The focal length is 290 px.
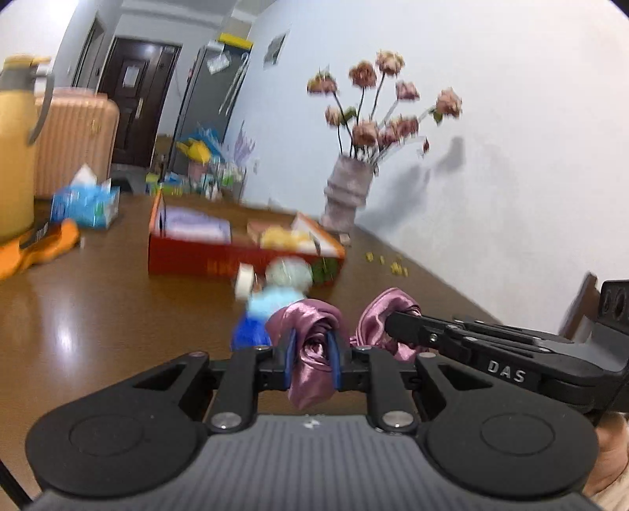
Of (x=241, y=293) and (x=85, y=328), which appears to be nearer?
(x=85, y=328)

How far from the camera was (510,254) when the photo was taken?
63.8 cm

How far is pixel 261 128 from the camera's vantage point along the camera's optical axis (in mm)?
2065

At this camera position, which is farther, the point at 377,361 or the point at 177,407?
the point at 377,361

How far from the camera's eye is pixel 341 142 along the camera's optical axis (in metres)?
1.264

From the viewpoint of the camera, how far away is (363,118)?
1117 mm

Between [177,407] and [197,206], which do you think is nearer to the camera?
[177,407]

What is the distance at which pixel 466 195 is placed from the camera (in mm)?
753

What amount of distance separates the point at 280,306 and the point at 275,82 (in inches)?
84.54

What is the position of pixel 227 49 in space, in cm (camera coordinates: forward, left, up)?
(244.2, 91.8, 228.2)

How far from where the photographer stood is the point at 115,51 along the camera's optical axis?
2.792m

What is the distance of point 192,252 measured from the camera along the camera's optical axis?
0.388 meters

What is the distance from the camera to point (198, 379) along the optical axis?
0.077 m

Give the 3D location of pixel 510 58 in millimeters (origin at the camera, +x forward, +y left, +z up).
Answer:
(564, -587, 610)

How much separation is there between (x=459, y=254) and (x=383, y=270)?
258 millimetres

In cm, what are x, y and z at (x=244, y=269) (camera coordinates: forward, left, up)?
(41.4, 9.9, -0.9)

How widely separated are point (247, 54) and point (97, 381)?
3.394 metres

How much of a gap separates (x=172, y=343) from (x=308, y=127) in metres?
1.487

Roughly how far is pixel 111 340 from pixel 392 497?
31.2 centimetres

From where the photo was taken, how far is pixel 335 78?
1307mm

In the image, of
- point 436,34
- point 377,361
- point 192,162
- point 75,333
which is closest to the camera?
point 377,361

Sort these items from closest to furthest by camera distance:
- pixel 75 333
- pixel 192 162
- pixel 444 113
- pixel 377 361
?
pixel 377 361
pixel 75 333
pixel 444 113
pixel 192 162

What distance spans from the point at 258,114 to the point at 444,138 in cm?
180.3
